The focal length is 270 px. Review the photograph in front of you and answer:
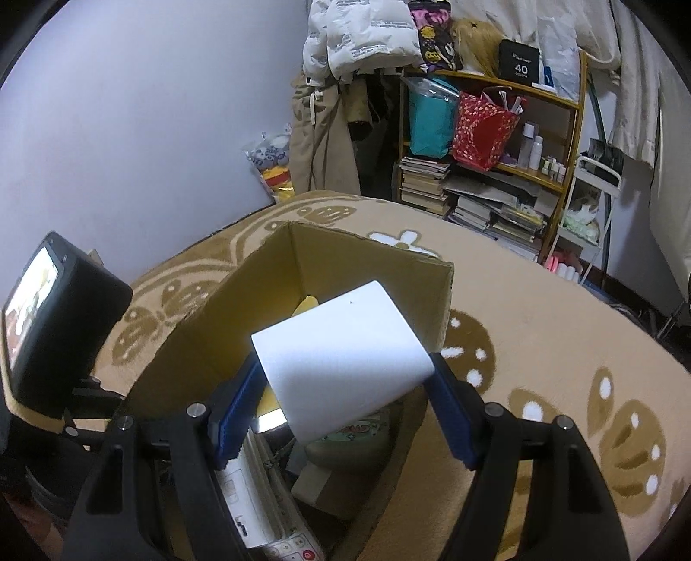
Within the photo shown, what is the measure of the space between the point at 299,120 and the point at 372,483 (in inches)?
46.12

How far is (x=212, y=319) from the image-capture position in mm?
166

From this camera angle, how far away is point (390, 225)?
0.43m

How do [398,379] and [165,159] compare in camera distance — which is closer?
[398,379]

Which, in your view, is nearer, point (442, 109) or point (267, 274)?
point (267, 274)

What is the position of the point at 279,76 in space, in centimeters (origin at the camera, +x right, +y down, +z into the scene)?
(-31.2, -101.7, 96.0)

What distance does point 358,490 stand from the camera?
129mm

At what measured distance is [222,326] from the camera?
177 mm

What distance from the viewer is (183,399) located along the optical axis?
149mm

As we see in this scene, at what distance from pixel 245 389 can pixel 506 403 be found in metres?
0.23

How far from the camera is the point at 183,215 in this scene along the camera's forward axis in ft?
3.29

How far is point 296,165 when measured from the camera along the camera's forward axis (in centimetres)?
105.0

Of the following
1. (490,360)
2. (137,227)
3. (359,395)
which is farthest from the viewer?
(137,227)

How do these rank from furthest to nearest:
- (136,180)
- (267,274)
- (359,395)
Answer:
(136,180)
(267,274)
(359,395)

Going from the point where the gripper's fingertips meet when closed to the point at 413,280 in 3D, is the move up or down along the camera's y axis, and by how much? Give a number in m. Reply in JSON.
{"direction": "up", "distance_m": 0.042}

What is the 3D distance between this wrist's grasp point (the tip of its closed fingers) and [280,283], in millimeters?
128

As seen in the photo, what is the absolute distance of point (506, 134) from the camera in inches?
25.28

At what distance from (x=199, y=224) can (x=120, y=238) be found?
39.2 cm

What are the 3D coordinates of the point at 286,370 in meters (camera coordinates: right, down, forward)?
(-0.022, 0.032, 0.099)

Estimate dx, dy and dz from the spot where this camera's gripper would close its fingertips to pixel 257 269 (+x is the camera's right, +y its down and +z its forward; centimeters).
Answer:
(-6.8, -5.0, 6.9)

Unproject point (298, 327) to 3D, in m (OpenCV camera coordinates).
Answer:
(-0.019, 0.017, 0.109)

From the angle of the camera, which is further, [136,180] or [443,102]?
[136,180]

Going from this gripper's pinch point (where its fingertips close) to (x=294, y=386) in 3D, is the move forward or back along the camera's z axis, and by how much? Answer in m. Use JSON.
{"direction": "back", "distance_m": 0.034}

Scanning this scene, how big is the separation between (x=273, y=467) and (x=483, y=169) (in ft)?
3.14

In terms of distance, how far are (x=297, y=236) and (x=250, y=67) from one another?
1.20 meters

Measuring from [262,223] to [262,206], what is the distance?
0.89m

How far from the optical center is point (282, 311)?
0.25 meters
